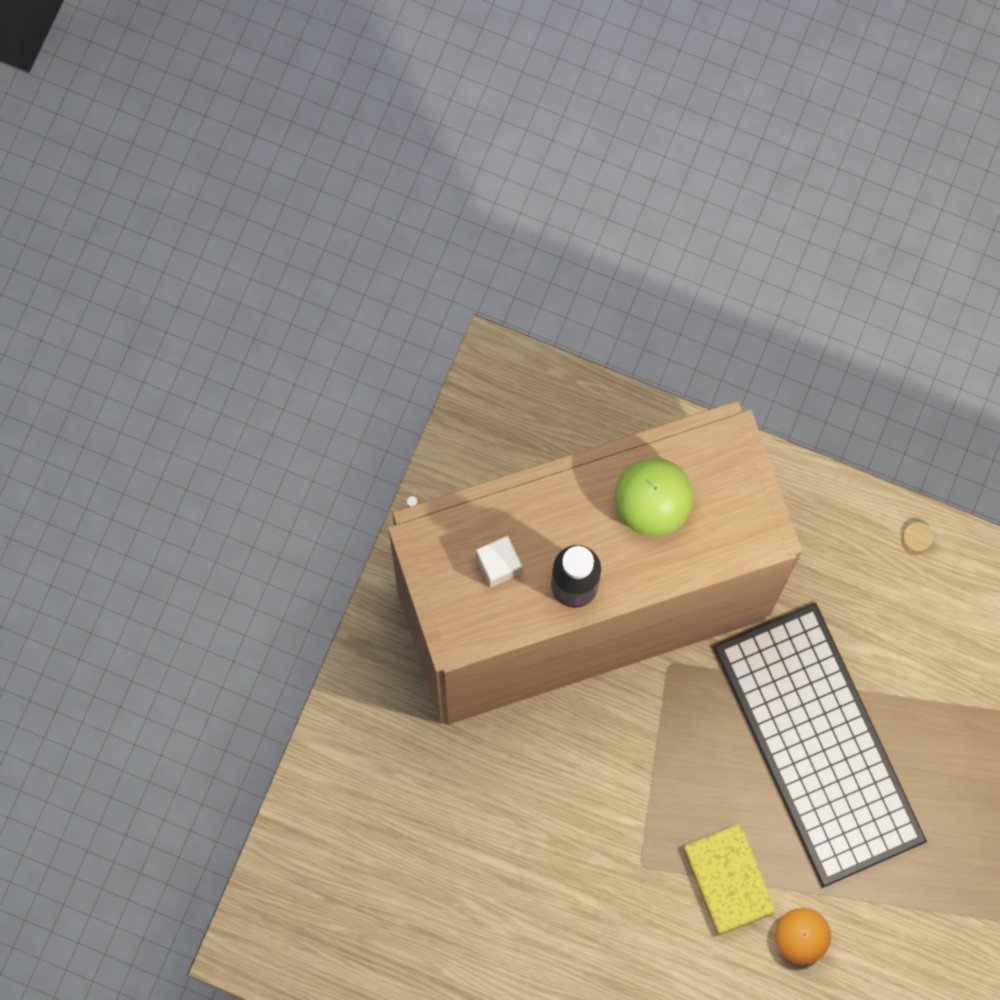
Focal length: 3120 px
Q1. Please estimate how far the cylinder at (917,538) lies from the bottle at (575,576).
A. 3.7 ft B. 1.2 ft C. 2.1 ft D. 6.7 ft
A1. C. 2.1 ft

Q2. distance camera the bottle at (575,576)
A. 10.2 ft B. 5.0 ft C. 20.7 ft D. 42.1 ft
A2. A. 10.2 ft

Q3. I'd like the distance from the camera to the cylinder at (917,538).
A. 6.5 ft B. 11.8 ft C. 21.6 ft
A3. B. 11.8 ft

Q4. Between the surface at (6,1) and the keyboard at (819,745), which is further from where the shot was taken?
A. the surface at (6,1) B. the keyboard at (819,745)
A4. A. the surface at (6,1)

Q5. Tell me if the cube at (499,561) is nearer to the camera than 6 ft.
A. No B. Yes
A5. A. No

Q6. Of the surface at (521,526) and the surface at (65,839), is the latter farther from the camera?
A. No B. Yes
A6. B. Yes

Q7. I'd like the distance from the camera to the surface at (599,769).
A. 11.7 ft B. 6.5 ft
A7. A. 11.7 ft

